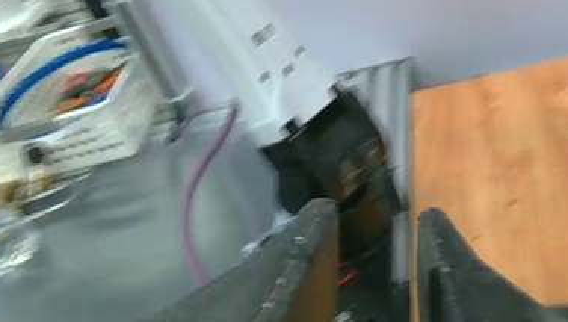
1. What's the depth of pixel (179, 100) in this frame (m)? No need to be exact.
It's 0.85 meters away.
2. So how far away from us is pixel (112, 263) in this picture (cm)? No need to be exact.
Around 69 centimeters.
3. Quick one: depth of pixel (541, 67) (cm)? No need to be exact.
I'd estimate 68 centimeters.
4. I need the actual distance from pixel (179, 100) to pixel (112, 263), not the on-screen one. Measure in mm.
Estimated: 246 millimeters.
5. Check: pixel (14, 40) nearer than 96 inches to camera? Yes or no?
Yes
